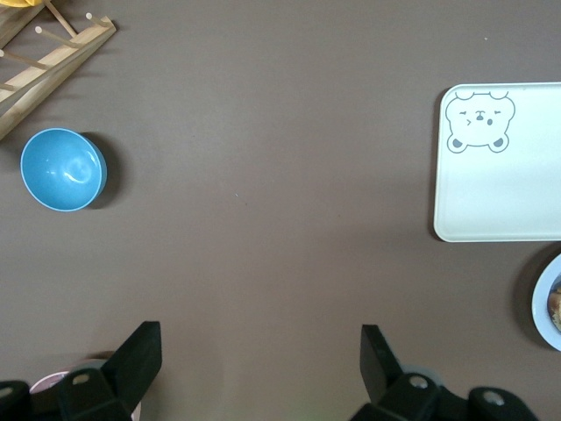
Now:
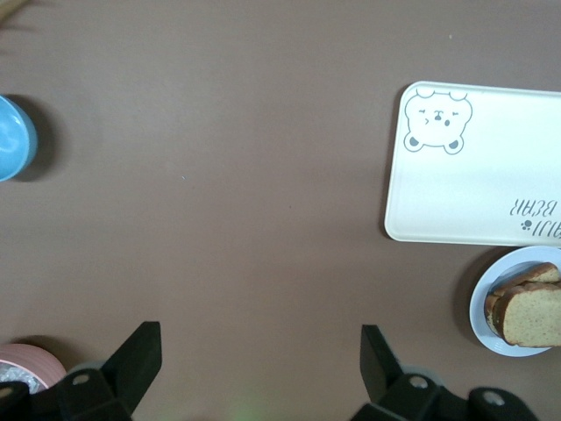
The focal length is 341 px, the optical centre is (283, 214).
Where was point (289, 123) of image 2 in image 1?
[333, 135]
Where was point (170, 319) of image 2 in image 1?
[228, 330]
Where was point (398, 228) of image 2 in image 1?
[448, 229]
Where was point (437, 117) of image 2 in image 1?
[479, 118]
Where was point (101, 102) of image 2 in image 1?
[160, 131]
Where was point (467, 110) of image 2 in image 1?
[509, 107]
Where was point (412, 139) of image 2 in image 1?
[455, 140]
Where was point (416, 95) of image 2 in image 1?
[456, 98]
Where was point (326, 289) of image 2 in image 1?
[380, 295]
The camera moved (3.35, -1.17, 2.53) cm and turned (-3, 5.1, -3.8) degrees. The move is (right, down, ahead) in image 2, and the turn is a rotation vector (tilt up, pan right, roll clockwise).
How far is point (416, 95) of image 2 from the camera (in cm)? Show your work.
Match in image 1: (456, 98)
Lens distortion: small
Corrected for the turn = (456, 98) rotated by (3, -5.1, 3.8) degrees = (430, 94)
Disparity in x = 430 - 416 = 14 px
Pixels from centre = 430 - 283 = 147 px
Depth = (focal length * move right - pixels from centre * move ahead) / disparity = (341 * 3.35 - 147 * 2.53) / 14 = (1142.35 - 371.91) / 14 = 770.44 / 14 = 55.0 cm
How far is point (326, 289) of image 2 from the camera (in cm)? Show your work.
Match in image 1: (380, 295)
Lens distortion: small
Corrected for the turn = (380, 295) rotated by (3, -5.1, 3.8) degrees = (342, 280)
Disparity in x = 342 - 326 = 16 px
Pixels from centre = 342 - 283 = 59 px
Depth = (focal length * move right - pixels from centre * move ahead) / disparity = (341 * 3.35 - 59 * 2.53) / 16 = (1142.35 - 149.27) / 16 = 993.08 / 16 = 62.1 cm
